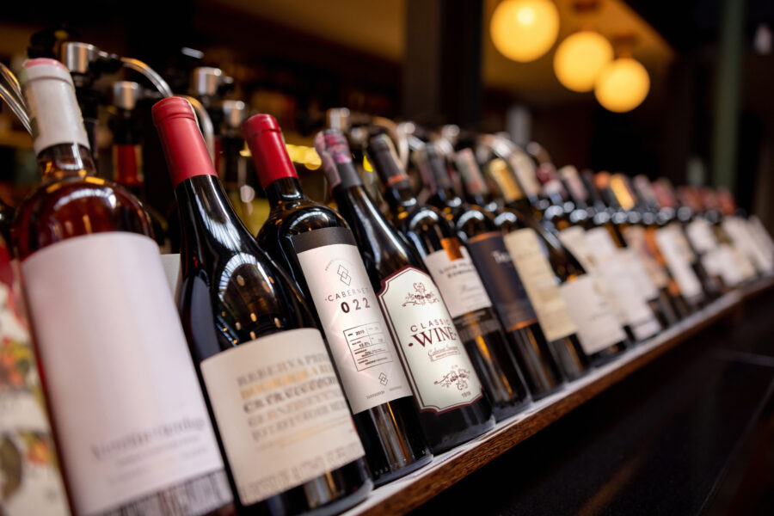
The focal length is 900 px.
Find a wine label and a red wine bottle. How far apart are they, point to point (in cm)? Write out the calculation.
Wine label: at (351, 317), depth ≈ 64.2 cm
Red wine bottle: at (338, 305), depth ≈ 64.2 cm
Gap in the image plane ≈ 1.3 cm
Depth gap = 64.2 - 64.2 = 0.0 cm
Straight-line distance = √(gap in the image plane² + depth gap²) = √(1.3² + 0.0²) = 1.3 cm
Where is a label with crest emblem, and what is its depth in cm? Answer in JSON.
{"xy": [427, 342], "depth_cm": 68.2}
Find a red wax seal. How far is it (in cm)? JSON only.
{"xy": [181, 140], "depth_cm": 62.1}
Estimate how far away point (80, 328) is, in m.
0.515
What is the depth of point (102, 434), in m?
0.505
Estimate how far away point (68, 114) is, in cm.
56.0
